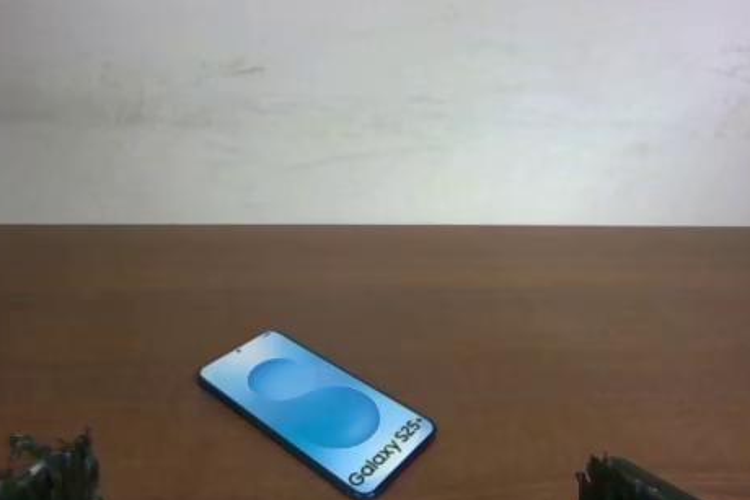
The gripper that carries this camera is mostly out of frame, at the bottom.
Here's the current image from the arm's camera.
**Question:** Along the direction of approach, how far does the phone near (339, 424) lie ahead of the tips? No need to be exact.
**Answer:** It's 19 centimeters.

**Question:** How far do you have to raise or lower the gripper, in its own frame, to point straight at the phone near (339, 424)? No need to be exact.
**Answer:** Shift 15 centimeters down.

